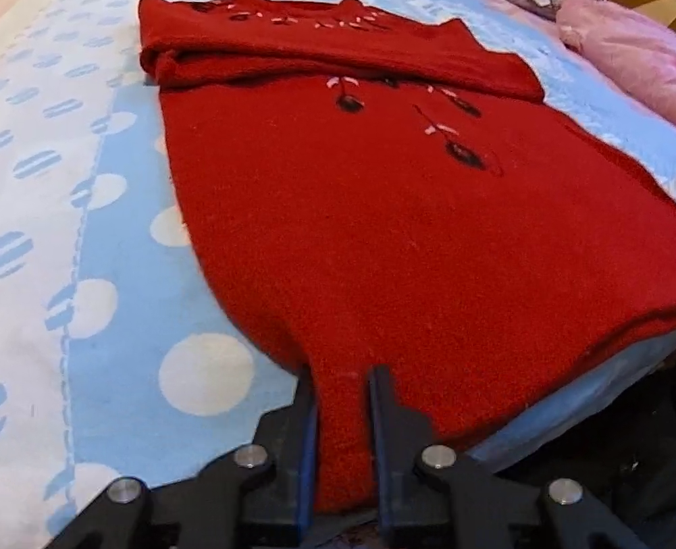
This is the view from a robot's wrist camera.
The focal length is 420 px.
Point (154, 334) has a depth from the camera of 0.131 m.
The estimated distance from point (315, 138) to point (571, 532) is 0.210 m.
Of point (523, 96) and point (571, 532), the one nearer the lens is point (571, 532).
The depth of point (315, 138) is 0.218 m.
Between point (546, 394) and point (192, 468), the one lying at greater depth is point (546, 394).
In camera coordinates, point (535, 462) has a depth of 0.184 m.
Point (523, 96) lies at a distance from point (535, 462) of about 0.324 m.
